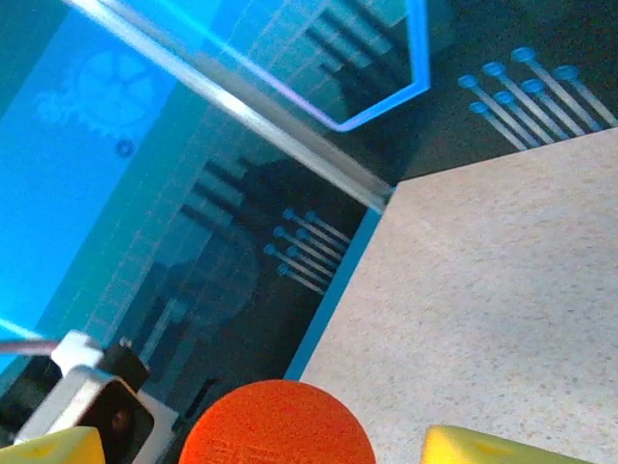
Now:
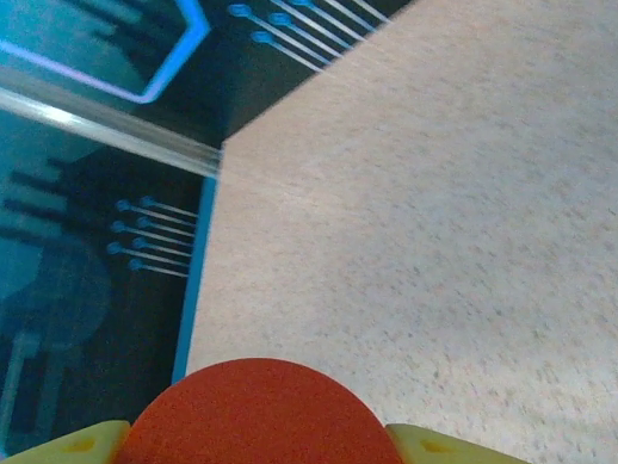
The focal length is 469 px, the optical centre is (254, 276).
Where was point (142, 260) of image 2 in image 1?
[289, 267]
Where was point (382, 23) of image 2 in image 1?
[611, 128]
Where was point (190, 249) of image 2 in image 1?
[334, 270]
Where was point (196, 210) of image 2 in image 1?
[351, 236]
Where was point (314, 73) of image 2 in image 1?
[516, 151]
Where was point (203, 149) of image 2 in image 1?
[375, 183]
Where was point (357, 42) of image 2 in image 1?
[576, 137]
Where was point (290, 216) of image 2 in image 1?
[450, 278]
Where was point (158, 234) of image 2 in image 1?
[310, 247]
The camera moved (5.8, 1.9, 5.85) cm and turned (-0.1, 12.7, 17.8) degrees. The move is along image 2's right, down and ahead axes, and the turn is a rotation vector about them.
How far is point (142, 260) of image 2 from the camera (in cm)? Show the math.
Same point in image 1: (289, 267)
Lens distortion: small
Corrected for the turn = (289, 267) rotated by (0.1, -12.7, -17.8) degrees = (182, 272)
Parallax in x = 182 - 142 = 40 px
Pixels from centre = 182 - 254 = -72 px
Depth = (focal length * move right - pixels from centre * move ahead) / parallax = (469 * 5.8 - (-72) * 5.85) / 40 = (2720.2 - (-421.2)) / 40 = 3141.4 / 40 = 78.5 cm
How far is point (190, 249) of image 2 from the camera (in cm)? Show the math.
Same point in image 1: (334, 270)
Lens distortion: small
Corrected for the turn = (334, 270) rotated by (0.1, -12.7, -17.8) degrees = (225, 261)
Parallax in x = 225 - 190 = 35 px
Pixels from centre = 225 - 254 = -29 px
Depth = (focal length * move right - pixels from centre * move ahead) / parallax = (469 * 5.8 - (-29) * 5.85) / 35 = (2720.2 - (-169.65)) / 35 = 2889.85 / 35 = 82.6 cm
